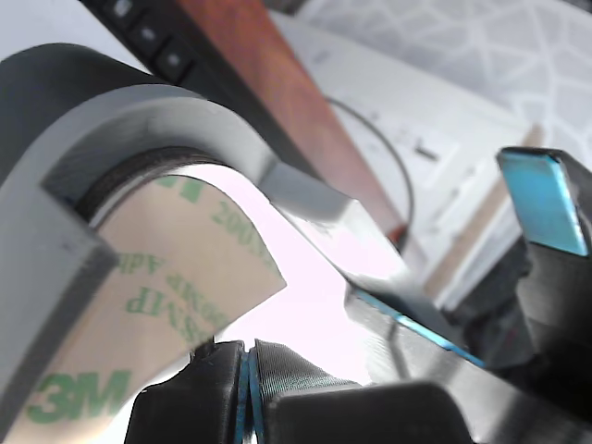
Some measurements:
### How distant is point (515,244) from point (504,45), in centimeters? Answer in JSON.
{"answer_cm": 69.5}

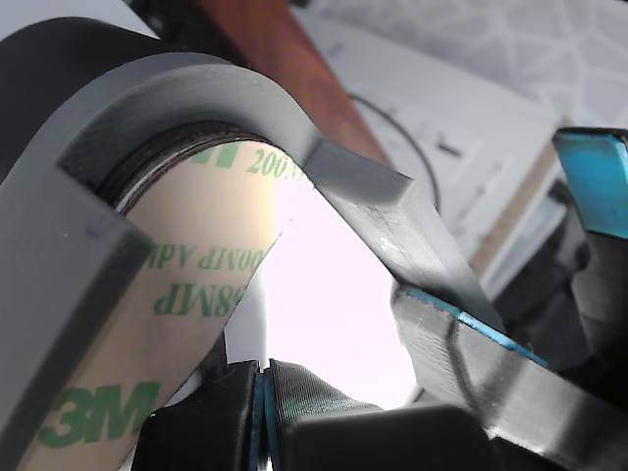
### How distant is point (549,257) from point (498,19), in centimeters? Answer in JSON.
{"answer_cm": 79.3}

